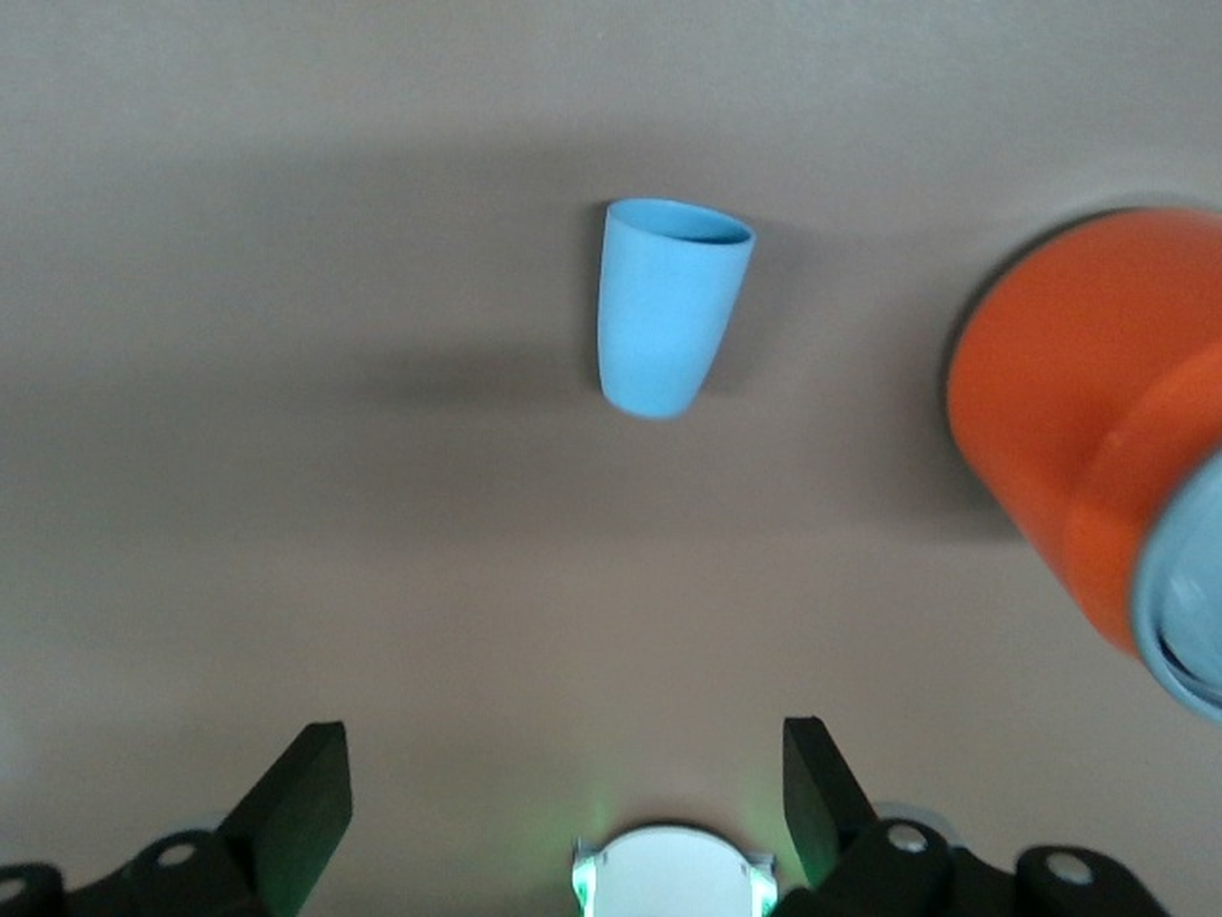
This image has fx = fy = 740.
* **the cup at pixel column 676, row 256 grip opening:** 7.0 centimeters
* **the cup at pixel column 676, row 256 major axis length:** 12.1 centimeters
